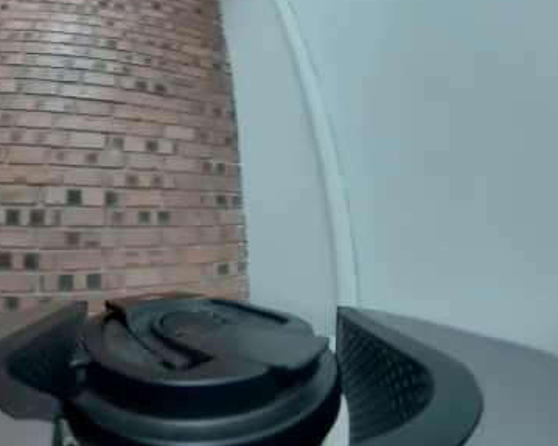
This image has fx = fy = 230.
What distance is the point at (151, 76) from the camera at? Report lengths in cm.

approx. 64.7 cm

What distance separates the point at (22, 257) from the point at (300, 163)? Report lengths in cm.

approx. 79.2 cm

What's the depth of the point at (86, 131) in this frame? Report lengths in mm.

approx. 499 mm

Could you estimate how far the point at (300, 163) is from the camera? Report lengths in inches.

approx. 25.0 in

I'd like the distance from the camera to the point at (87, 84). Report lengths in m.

approx. 0.499 m

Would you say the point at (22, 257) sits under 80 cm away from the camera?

yes

